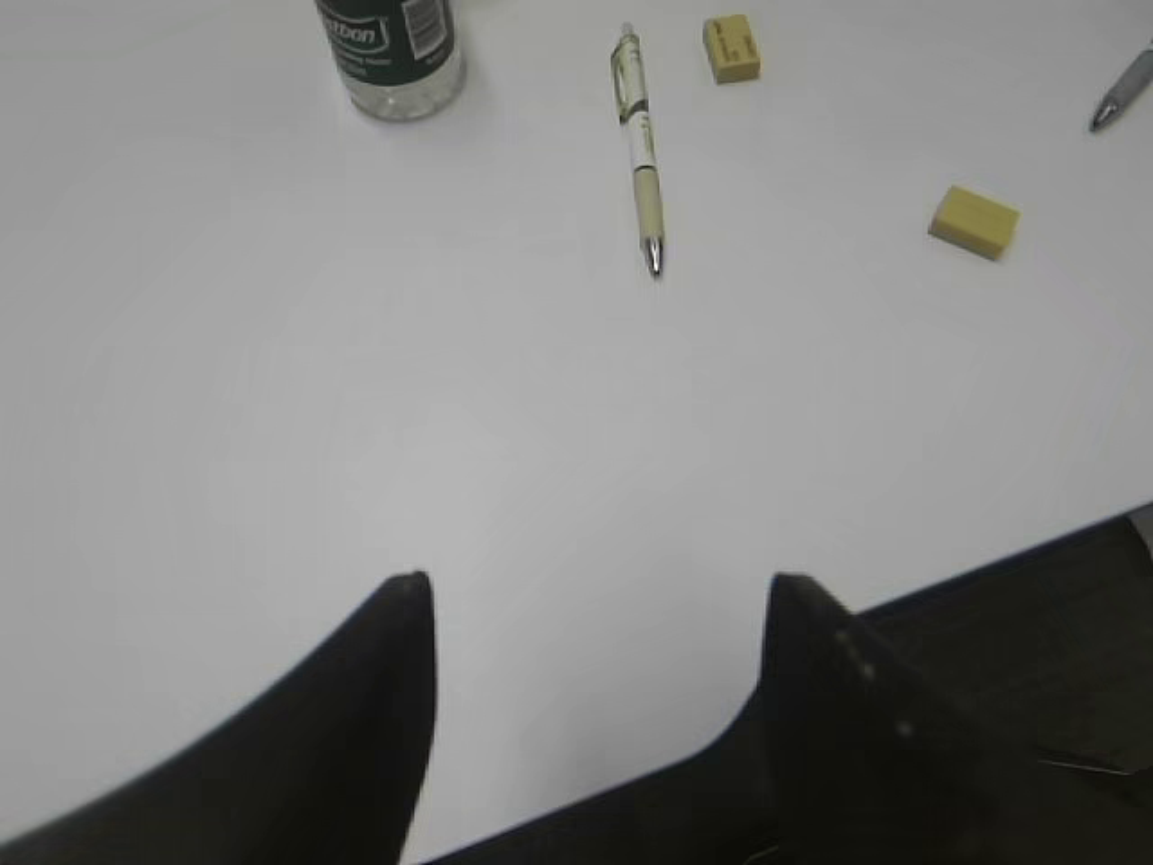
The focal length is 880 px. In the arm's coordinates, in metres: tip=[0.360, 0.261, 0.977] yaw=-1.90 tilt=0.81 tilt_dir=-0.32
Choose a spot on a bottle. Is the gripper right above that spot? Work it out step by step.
Bottle: at (393, 45)
Where the gripper would land: (589, 745)
Offset right in the picture: about -0.085 m
Offset up in the picture: about 0.280 m
Picture right, in the arm's axes = (cos(yaw), sin(yaw)) = (cos(-1.90), sin(-1.90)) = (-0.323, -0.946)
Picture up, in the arm's axes = (-sin(yaw), cos(yaw)) = (0.946, -0.323)
Move = offset right * picture right + offset up * picture up = -0.085 * (-0.323, -0.946) + 0.280 * (0.946, -0.323) = (0.292, -0.010) m
New position = tip + move = (0.360, 0.261) + (0.292, -0.010) = (0.652, 0.251) m
Length of the move = sqrt(0.292^2 + (-0.010)^2) = 0.292 m
Lined up (within 0.02 m)? 0.292 >= 0.02, so no
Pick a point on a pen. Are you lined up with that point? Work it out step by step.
Pen: at (626, 58)
Where the gripper would land: (589, 745)
Offset right in the picture: about 0.017 m
Offset up in the picture: about 0.313 m
Picture right, in the arm's axes = (cos(yaw), sin(yaw)) = (cos(-1.90), sin(-1.90)) = (-0.323, -0.946)
Picture up, in the arm's axes = (-sin(yaw), cos(yaw)) = (0.946, -0.323)
Move = offset right * picture right + offset up * picture up = 0.017 * (-0.323, -0.946) + 0.313 * (0.946, -0.323) = (0.291, -0.117) m
New position = tip + move = (0.360, 0.261) + (0.291, -0.117) = (0.651, 0.144) m
Length of the move = sqrt(0.291^2 + (-0.117)^2) = 0.314 m
Lined up (within 0.02 m)? 0.314 >= 0.02, so no
